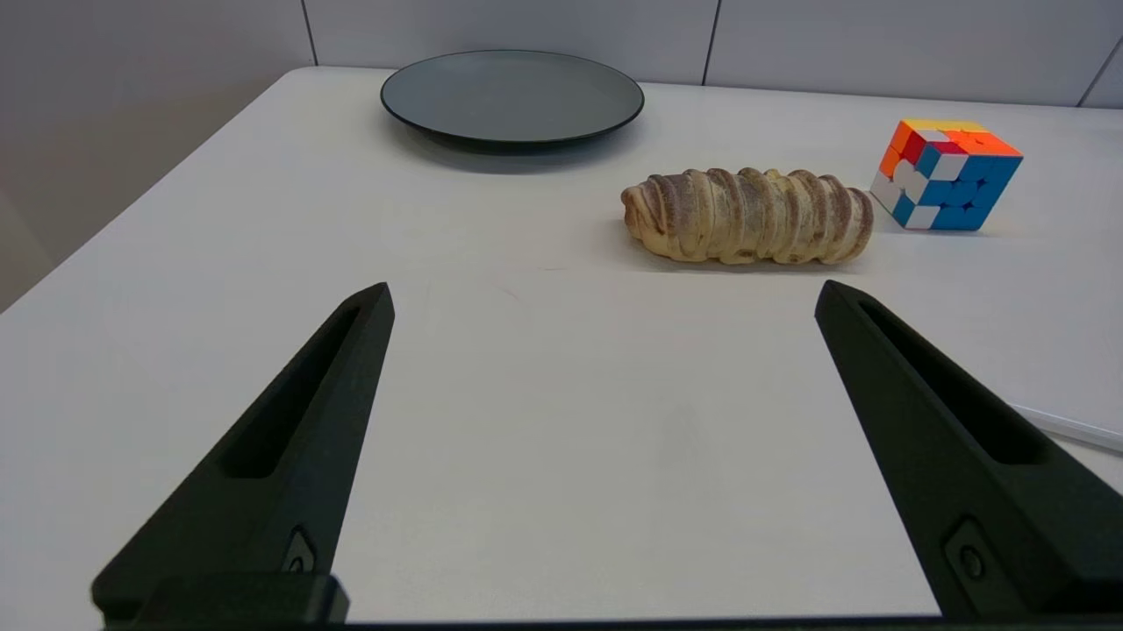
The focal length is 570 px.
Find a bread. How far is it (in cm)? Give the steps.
Location: (750, 216)
Opposite edges: (625, 216), (872, 216)
Apparent span = 872 - 625 = 247 px
True span ≈ 14.3 cm
Depth = focal length · true span / apparent span = 570 · 14.3 / 247 = 33.0 cm
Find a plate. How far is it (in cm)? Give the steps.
Location: (497, 97)
Opposite edges: (382, 98), (643, 98)
Apparent span = 643 - 382 = 261 px
True span ≈ 21.9 cm
Depth = focal length · true span / apparent span = 570 · 21.9 / 261 = 47.8 cm
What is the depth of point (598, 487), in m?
0.224
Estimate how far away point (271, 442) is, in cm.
8.2
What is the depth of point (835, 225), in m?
0.325
